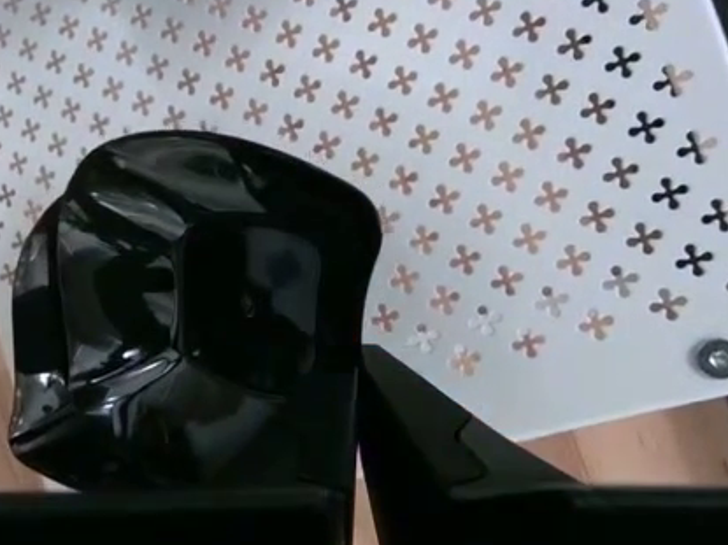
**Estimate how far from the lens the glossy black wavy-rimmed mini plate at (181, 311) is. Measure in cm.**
12.7 cm

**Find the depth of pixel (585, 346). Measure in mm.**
142 mm

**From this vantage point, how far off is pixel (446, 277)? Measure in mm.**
147 mm

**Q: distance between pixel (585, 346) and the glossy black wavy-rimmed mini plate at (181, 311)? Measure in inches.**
3.8 in

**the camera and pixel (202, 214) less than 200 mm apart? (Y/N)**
Y

